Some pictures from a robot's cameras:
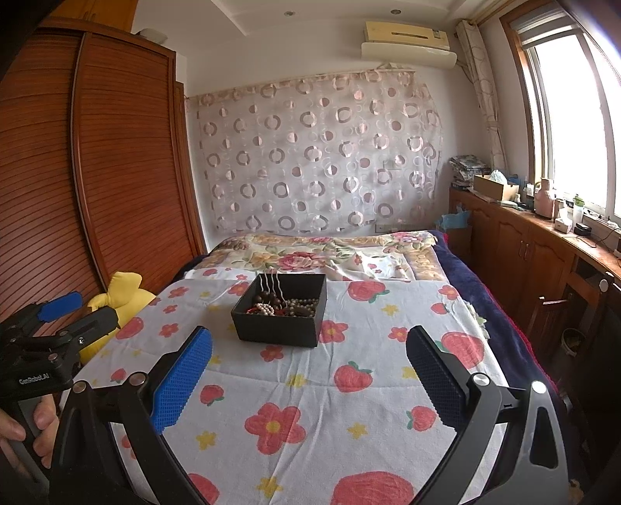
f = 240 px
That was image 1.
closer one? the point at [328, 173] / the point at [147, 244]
the point at [147, 244]

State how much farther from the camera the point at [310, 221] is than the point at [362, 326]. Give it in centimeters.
185.9 centimetres

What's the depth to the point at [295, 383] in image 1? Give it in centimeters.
28.0 centimetres

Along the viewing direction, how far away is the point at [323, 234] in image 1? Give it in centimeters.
226.9 centimetres

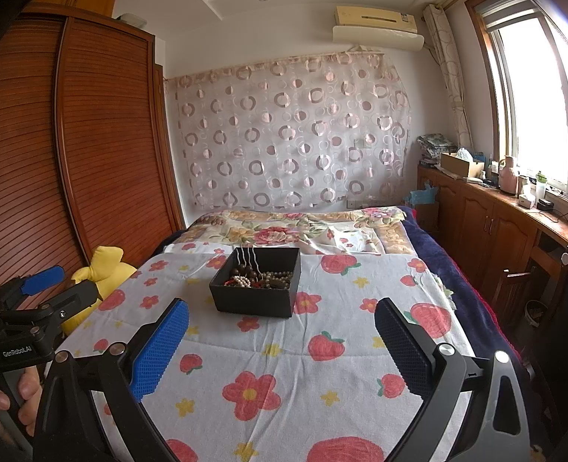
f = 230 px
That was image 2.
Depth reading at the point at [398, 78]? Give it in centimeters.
162.2 centimetres

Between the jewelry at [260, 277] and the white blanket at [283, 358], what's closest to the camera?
the white blanket

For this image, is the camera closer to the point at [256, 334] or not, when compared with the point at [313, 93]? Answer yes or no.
yes

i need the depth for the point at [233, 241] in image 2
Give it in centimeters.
123.6 centimetres

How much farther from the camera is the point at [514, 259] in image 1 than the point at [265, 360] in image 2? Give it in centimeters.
80.6 centimetres

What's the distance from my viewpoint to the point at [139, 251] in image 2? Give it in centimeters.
105.3 centimetres

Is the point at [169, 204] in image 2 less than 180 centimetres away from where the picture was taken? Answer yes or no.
yes

